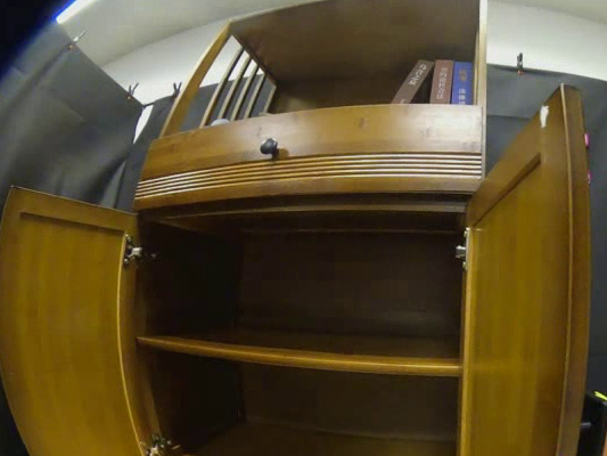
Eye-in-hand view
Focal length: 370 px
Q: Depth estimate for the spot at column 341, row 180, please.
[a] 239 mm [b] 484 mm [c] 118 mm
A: [b] 484 mm
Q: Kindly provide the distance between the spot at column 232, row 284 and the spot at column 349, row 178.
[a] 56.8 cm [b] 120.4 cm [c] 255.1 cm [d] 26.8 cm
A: [a] 56.8 cm
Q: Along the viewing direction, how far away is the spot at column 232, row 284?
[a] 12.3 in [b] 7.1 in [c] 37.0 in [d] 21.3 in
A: [c] 37.0 in
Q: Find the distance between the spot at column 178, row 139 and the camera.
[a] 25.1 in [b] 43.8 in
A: [a] 25.1 in
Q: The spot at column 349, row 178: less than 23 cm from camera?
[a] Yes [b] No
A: [b] No
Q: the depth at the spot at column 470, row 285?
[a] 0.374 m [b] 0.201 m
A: [a] 0.374 m
